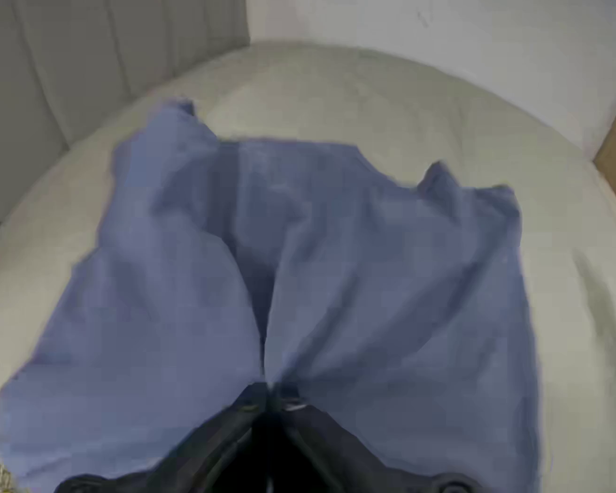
Prompt: Which has more distance from the camera: pixel 441,318 or pixel 404,379?
Response: pixel 441,318

Prompt: How distant is pixel 56,340 from pixel 292,270?
Response: 178 millimeters

Prompt: hey which is further back, pixel 56,340 or pixel 458,237
Response: pixel 458,237

Prompt: What's the length of the vector from pixel 404,379 to pixel 441,318?
Response: 52 millimeters

Prompt: Measure the straight-line distance from pixel 422,192 to pixel 39,205.
Response: 418 millimeters

